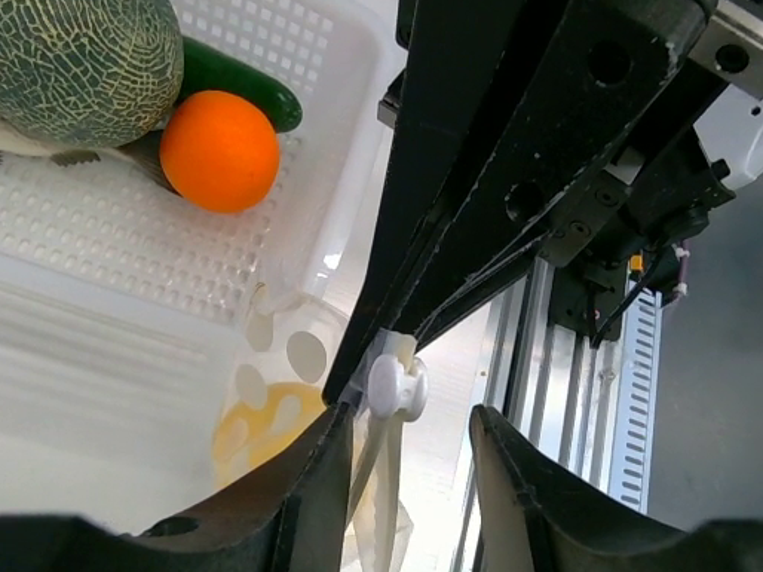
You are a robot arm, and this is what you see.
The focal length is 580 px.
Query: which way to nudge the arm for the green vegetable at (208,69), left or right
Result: Left.
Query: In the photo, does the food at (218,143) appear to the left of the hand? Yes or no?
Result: Yes.
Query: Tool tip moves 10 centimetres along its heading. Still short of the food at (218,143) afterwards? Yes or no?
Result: Yes.
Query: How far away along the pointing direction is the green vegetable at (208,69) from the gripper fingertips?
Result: 30.9 centimetres.
